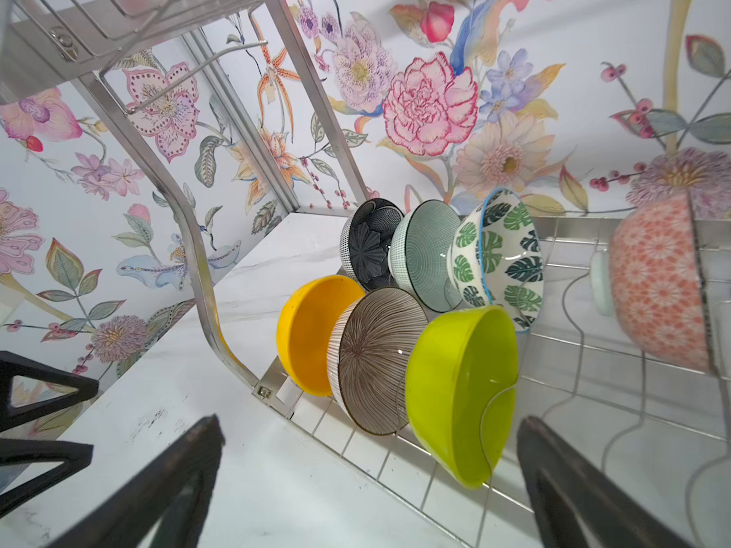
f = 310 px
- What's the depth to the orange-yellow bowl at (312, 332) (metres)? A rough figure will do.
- 0.30m
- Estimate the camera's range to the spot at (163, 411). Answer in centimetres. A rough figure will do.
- 45cm
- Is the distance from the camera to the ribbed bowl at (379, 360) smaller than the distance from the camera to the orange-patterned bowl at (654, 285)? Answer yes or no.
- No
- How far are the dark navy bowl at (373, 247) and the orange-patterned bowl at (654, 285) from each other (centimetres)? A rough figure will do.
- 29cm
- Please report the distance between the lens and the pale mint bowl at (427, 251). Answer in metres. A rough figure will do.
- 0.37m
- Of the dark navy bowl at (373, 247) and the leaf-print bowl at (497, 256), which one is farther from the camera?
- The dark navy bowl
